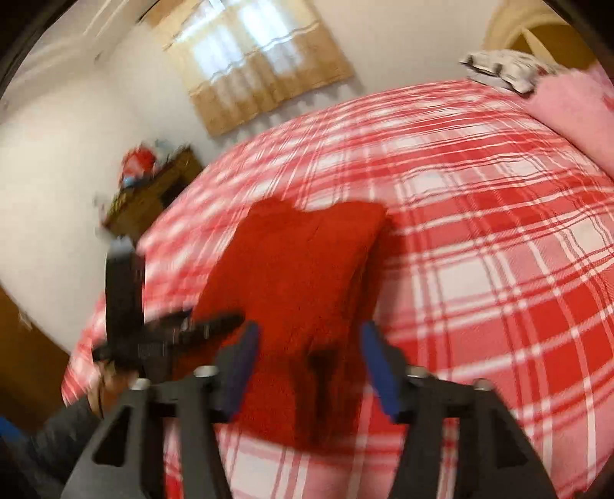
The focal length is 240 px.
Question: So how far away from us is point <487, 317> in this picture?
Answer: roughly 5.2 in

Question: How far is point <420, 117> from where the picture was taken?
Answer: roughly 17.5 in

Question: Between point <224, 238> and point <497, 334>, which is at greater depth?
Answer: point <224, 238>

